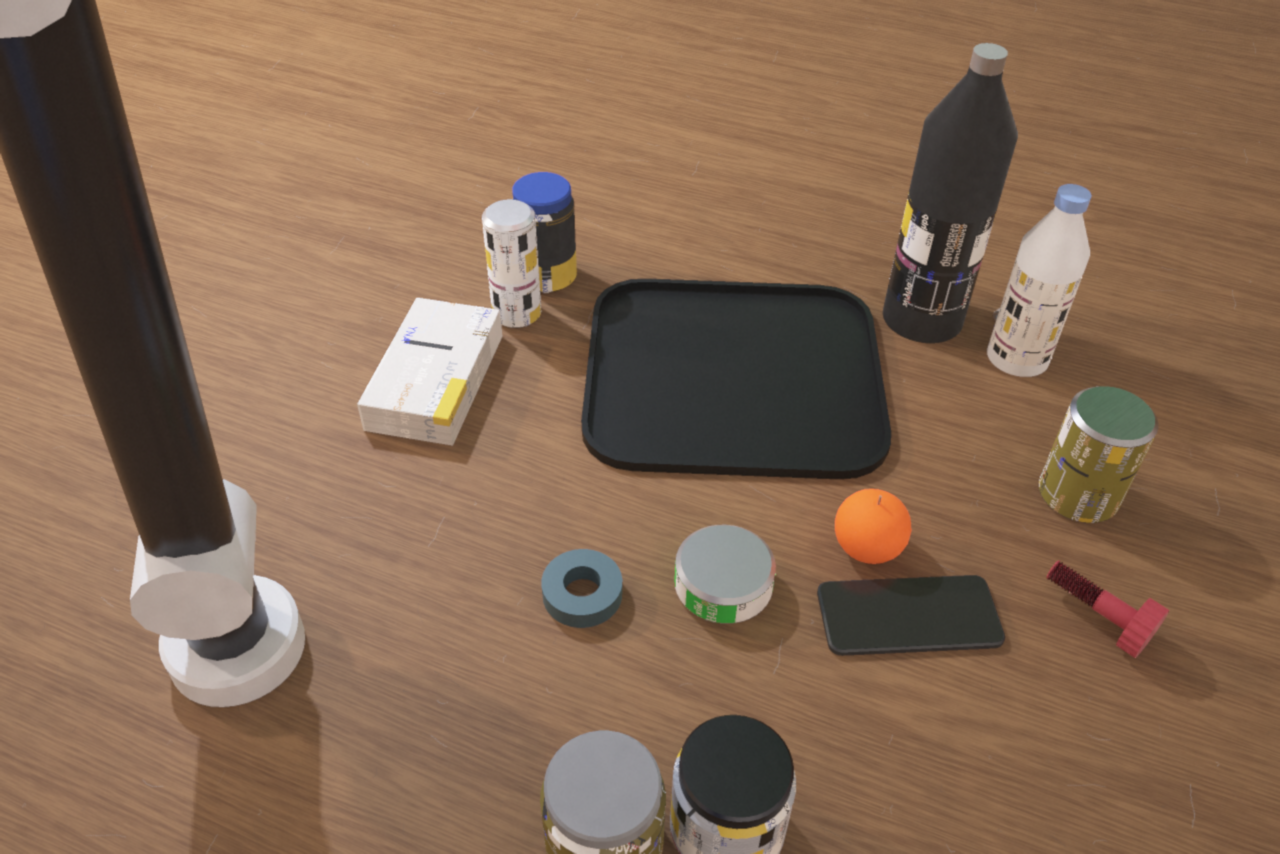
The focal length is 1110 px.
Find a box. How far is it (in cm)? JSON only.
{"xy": [431, 371], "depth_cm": 109.1}
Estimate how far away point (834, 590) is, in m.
0.949
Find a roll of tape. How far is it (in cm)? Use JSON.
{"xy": [586, 605], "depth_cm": 92.2}
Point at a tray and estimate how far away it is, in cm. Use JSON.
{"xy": [735, 380], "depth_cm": 113.7}
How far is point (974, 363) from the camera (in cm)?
116.4
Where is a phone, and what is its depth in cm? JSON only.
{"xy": [909, 615], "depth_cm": 93.2}
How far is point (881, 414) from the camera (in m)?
1.097
